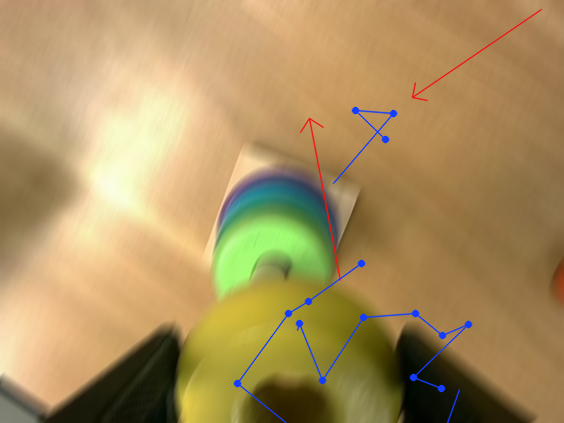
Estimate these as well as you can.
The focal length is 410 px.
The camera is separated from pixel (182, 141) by 0.286 metres.
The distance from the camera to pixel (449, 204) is 0.287 metres.
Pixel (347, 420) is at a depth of 0.080 metres.
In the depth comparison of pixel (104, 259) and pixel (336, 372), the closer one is pixel (336, 372).
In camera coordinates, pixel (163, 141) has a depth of 0.286 metres.
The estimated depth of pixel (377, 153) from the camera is 0.283 metres.
